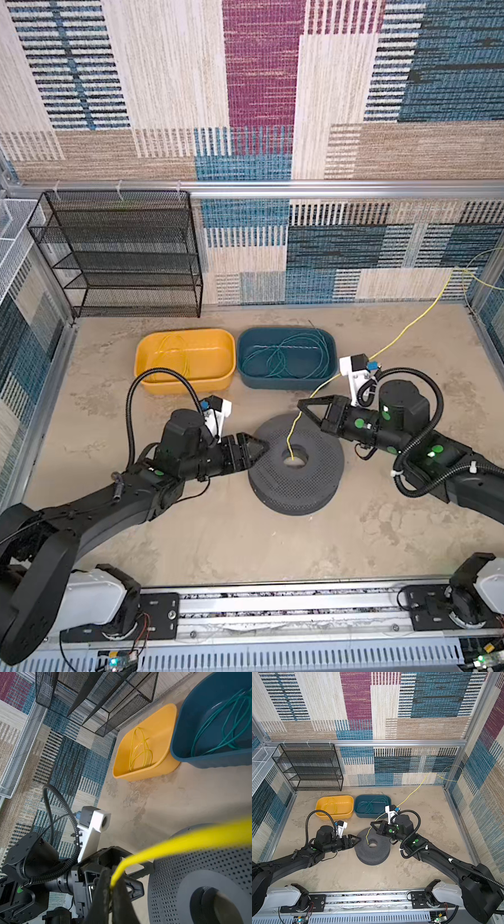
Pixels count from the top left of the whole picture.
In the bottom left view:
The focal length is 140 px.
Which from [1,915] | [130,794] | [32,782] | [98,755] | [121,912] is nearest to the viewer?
[121,912]

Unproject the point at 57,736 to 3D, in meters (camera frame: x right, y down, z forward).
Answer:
(-0.329, -0.275, 0.647)

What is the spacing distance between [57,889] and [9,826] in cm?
48.5

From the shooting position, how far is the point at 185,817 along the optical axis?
1.017 feet

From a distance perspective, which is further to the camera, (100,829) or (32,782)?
(32,782)

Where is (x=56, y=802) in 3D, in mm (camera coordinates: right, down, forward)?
(-340, 19, 653)

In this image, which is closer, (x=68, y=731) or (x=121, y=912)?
(x=121, y=912)

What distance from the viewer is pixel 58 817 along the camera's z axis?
0.662 metres

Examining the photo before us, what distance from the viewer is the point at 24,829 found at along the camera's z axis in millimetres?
581

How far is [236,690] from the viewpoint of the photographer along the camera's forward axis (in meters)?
0.287

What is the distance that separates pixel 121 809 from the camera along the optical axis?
50.8 cm

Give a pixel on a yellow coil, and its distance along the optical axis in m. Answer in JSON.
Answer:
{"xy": [140, 752], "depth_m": 0.511}

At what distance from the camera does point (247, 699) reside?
26.5 cm

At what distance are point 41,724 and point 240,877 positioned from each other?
703mm

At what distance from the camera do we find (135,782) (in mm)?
490

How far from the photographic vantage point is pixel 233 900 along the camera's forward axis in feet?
0.539

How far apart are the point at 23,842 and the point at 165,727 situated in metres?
0.437

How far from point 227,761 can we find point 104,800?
1.569ft
